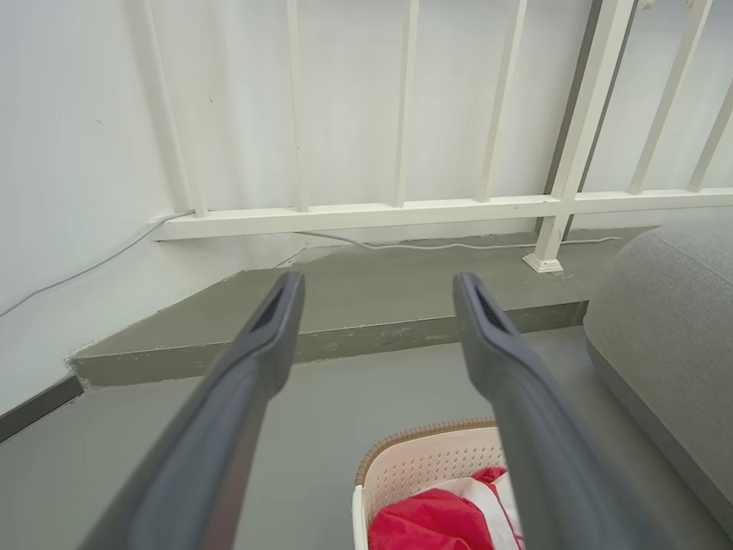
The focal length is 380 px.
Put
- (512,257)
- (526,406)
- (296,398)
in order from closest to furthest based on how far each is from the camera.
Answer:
(526,406)
(296,398)
(512,257)

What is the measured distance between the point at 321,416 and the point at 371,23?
80.5 centimetres

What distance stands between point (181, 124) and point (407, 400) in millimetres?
609

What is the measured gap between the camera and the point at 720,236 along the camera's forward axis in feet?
1.65

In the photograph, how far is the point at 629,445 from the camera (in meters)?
0.58

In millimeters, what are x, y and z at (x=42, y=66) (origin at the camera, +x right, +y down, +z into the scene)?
(-417, -268, 448)

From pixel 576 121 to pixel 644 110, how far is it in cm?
36.2

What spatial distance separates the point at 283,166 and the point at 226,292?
0.33m

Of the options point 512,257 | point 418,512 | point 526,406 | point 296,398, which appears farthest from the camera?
point 512,257

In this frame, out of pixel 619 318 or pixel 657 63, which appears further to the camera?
pixel 657 63

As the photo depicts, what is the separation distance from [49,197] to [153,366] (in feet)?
1.05

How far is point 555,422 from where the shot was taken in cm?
6.1

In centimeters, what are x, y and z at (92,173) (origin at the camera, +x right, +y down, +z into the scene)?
(-41.3, -15.4, 54.5)

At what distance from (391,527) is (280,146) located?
0.76 metres

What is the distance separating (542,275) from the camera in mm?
893

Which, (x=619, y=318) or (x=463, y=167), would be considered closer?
(x=619, y=318)

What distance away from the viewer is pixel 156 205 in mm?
652

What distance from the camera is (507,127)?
0.98 meters

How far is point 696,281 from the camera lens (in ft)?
1.55

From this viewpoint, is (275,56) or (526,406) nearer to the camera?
(526,406)

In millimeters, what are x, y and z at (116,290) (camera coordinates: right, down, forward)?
(-439, 27, 645)

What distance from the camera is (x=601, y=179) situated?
1.04 meters

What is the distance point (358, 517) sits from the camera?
1.165 ft
